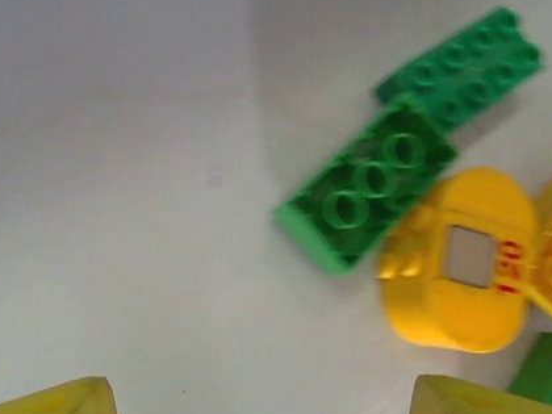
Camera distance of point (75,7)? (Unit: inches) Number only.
7.2

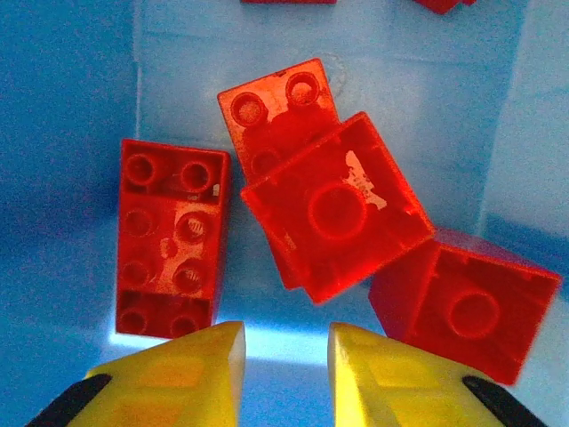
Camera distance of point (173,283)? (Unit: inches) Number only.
4.1

